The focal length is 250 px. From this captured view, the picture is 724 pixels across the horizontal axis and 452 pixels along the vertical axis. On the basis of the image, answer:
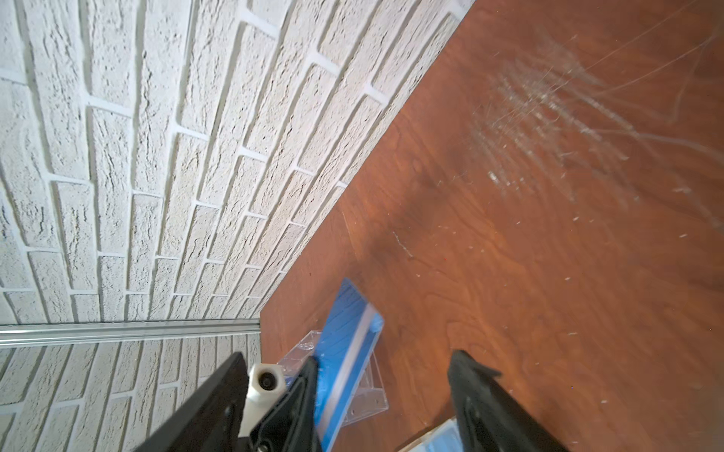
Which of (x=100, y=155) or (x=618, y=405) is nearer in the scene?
(x=618, y=405)

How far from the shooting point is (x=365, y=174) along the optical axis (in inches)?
18.62

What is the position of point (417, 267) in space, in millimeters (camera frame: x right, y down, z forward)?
(91, 57, 337)

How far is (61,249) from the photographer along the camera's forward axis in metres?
0.465

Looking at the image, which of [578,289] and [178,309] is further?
[178,309]

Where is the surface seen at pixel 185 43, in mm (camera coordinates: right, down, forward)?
(-185, -188, 287)

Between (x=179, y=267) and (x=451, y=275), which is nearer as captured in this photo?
(x=451, y=275)

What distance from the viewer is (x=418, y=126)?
0.381m

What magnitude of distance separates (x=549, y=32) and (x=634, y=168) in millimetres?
151

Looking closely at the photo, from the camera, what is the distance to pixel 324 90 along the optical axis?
0.363m

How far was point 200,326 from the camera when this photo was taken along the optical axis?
0.757 metres

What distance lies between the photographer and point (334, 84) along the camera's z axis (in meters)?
0.361

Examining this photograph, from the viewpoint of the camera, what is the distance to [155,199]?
43.4 centimetres

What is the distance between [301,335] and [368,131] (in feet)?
1.452

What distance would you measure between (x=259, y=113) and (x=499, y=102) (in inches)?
12.09

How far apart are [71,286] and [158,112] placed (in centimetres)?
47.6

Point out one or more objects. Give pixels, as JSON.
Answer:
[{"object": "card", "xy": [348, 340]}]

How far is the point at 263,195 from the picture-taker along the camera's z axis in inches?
18.82
